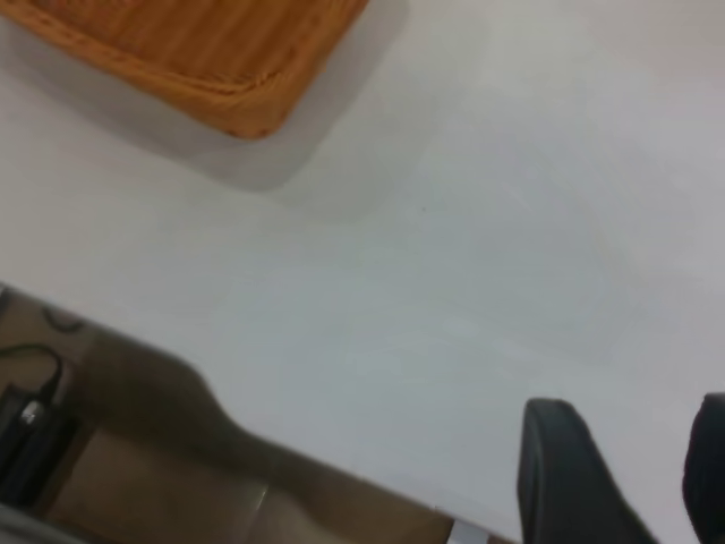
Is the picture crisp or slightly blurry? Slightly blurry
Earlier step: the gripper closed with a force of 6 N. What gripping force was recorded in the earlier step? 6 N
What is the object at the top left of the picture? A brown woven basket
Could you estimate how much farther the surface at (x=547, y=291) is from the camera than the surface at (x=529, y=502), in millimeters? Just the number. 316
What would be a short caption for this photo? Brown basket on a white table
Tell me the distance from the viewpoint to the surface at (x=573, y=289). Give it in millimeters. Just the number. 436
Can you measure the surface at (x=646, y=122) to the point at (x=23, y=425), in millimeters? Just the number. 1116
Hey, which is nearer the camera, the surface at (x=539, y=222) or the point at (x=23, y=425)? surface at (x=539, y=222)
